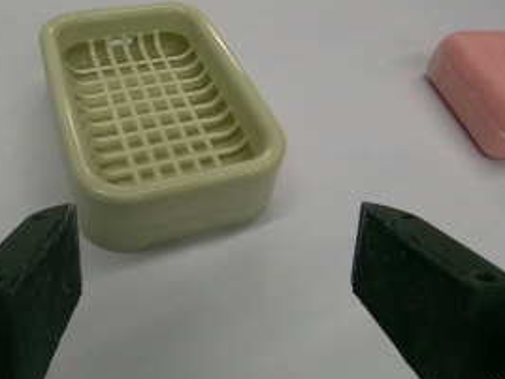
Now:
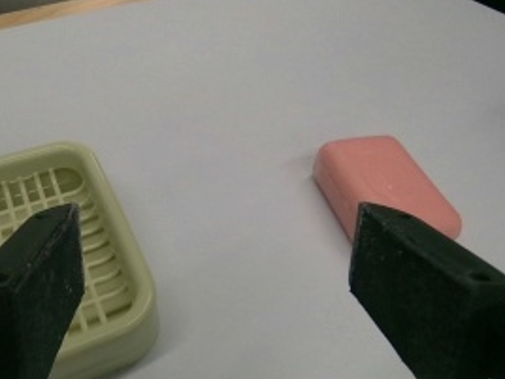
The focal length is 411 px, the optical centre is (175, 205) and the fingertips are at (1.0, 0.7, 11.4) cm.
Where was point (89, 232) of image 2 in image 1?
[198, 93]
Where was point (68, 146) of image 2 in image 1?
[179, 7]
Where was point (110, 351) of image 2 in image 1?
[224, 201]
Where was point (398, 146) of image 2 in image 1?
out of view
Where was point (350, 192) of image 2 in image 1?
[480, 80]
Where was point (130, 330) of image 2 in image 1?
[251, 178]
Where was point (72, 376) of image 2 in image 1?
[179, 223]
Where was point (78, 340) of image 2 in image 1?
[191, 177]
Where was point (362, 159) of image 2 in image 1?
[495, 49]
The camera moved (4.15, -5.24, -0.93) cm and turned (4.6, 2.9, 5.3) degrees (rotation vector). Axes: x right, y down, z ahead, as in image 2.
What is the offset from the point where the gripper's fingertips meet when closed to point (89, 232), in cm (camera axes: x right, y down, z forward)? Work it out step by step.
Same point in image 1: (198, 93)
Lens distortion: small
Corrected for the turn = (198, 93) rotated by (-4.6, -2.9, -5.3) degrees = (168, 127)
Parallax in y = 127 - 232 = -105 px
Pixels from centre = 127 - 205 = -78 px
Depth = (focal length * move down - pixels from centre * move ahead) / parallax = (411 * (-5.24) - (-78) * (-0.93)) / (-105) = (-2153.64 - 72.54) / (-105) = -2226.18 / (-105) = 21.2 cm
Right of the camera = (x - centre x) * depth / focal length = (89 - 175) * 21.2 / 411 = -4.4 cm
Down from the camera = (y - centre y) * depth / focal length = (232 - 205) * 21.2 / 411 = 1.4 cm
From the fingertips = (right, down, depth) - fingertips = (-4.4, 1.4, 21.2) - (1.0, 0.7, 11.4) = (-5.4, 0.7, 9.8) cm
Is that point where the fingertips would close? no
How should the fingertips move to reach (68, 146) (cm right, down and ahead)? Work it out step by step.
Same point in image 1: (179, 7)
Lens distortion: small
Corrected for the turn = (179, 7) rotated by (-4.6, -2.9, -5.3) degrees = (142, 47)
Parallax in y = 47 - 146 = -99 px
Pixels from centre = 47 - 205 = -158 px
Depth = (focal length * move down - pixels from centre * move ahead) / parallax = (411 * (-5.24) - (-158) * (-0.93)) / (-99) = (-2153.64 - 146.94) / (-99) = -2300.58 / (-99) = 23.2 cm
Right of the camera = (x - centre x) * depth / focal length = (68 - 175) * 23.2 / 411 = -6.0 cm
Down from the camera = (y - centre y) * depth / focal length = (146 - 205) * 23.2 / 411 = -3.3 cm
From the fingertips = (right, down, depth) - fingertips = (-6.0, -3.3, 23.2) - (1.0, 0.7, 11.4) = (-7.0, -4.0, 11.8) cm
Is that point where the fingertips would close? no
